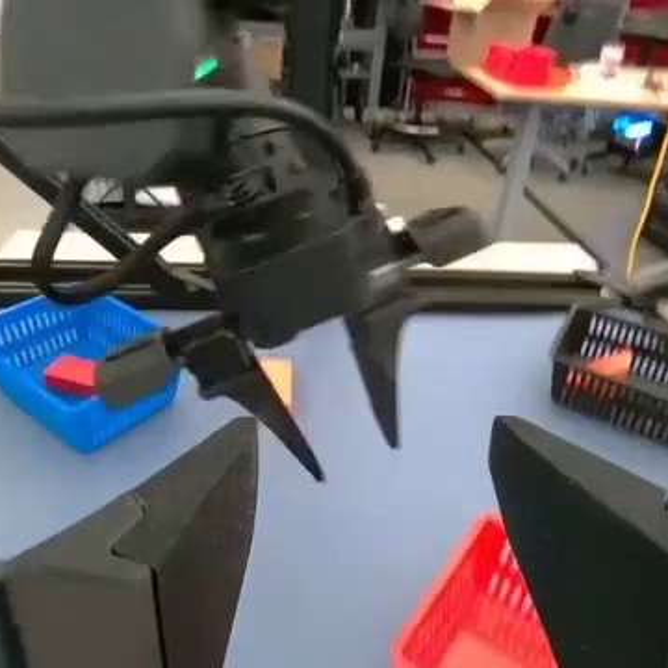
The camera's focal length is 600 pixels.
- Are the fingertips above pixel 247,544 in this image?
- yes
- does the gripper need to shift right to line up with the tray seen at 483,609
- yes
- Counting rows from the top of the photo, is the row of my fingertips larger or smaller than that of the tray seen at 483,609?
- smaller
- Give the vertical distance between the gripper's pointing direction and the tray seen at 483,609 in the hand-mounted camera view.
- down by 8.5 inches
